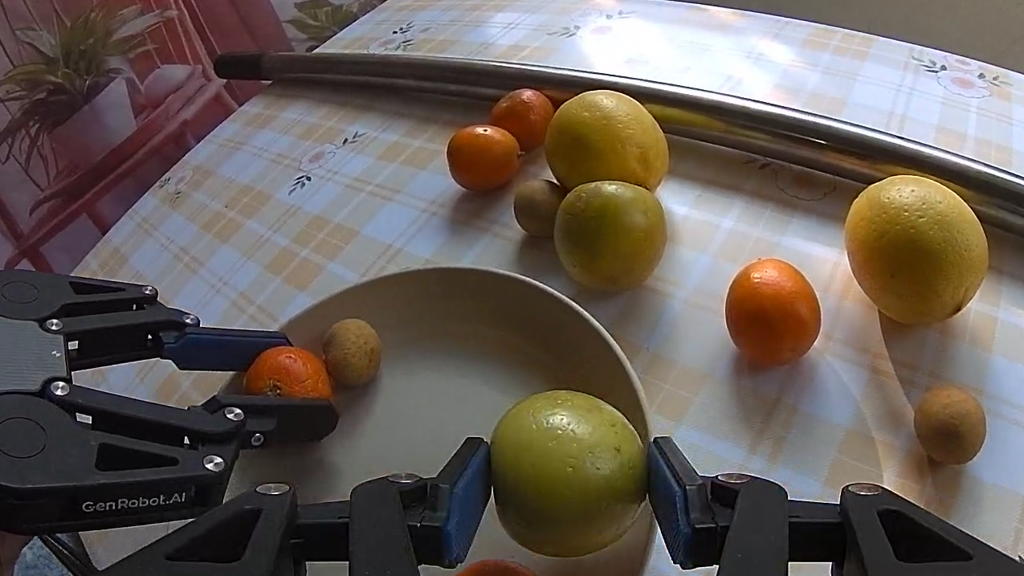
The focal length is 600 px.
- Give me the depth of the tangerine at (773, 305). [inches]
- 8 in
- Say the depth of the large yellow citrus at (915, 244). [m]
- 0.19 m
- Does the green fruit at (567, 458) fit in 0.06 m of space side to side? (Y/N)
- Y
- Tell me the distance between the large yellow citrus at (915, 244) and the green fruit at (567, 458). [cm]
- 15 cm
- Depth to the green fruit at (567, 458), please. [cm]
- 12 cm
